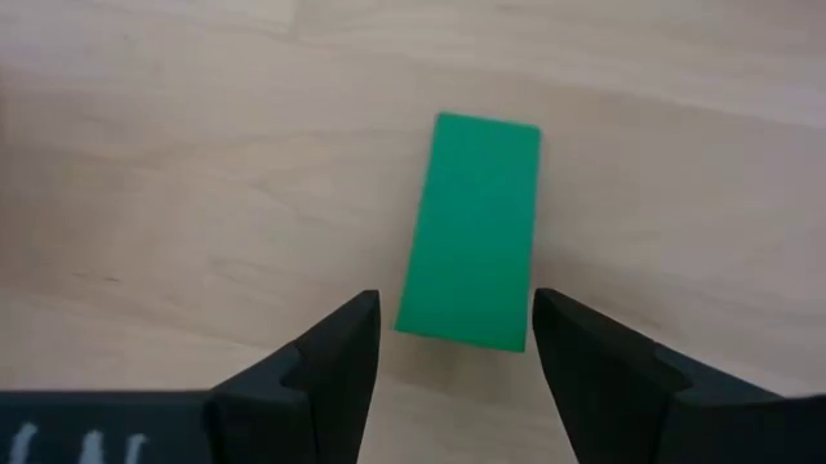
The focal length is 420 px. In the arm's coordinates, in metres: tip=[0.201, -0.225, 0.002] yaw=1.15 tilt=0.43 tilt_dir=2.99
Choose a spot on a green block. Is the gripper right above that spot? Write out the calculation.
Green block: at (471, 231)
Where the gripper would land: (453, 305)
Offset right in the picture ≈ 0.005 m
Offset up in the picture ≈ 0.019 m
Picture right, in the arm's axes = (cos(yaw), sin(yaw)) = (cos(1.15), sin(1.15)) = (0.408, 0.913)
Picture up, in the arm's axes = (-sin(yaw), cos(yaw)) = (-0.913, 0.408)
Move = offset right * picture right + offset up * picture up = 0.005 * (0.408, 0.913) + 0.019 * (-0.913, 0.408) = (-0.015, 0.012) m
Target = tip + move = (0.201, -0.225) + (-0.015, 0.012) = (0.186, -0.213) m
Length of the move = sqrt((-0.015)^2 + 0.012^2) = 0.019 m
Lined up (within 0.02 m)? 0.019 < 0.02, so yes
